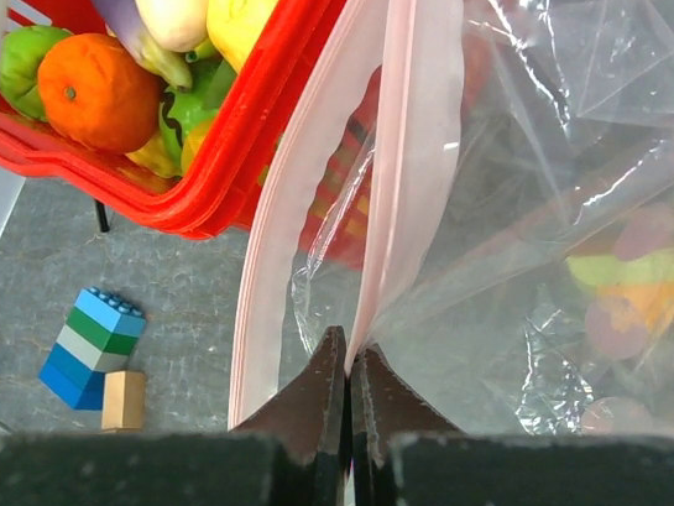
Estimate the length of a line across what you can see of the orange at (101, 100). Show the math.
Physical size: about 7.7 cm
Endpoints: (49, 50), (146, 142)
Apparent size = sqrt((146 - 49)^2 + (142 - 50)^2) = 134 px
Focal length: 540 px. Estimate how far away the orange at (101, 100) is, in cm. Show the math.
Depth = focal length * physical size / apparent size = 540 * 7.7 / 134 = 31.0 cm
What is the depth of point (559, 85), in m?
0.296
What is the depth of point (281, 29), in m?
0.191
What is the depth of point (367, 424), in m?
0.082
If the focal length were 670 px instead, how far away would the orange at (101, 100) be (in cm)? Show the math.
Depth = focal length * physical size / apparent size = 670 * 7.7 / 134 = 38.5 cm
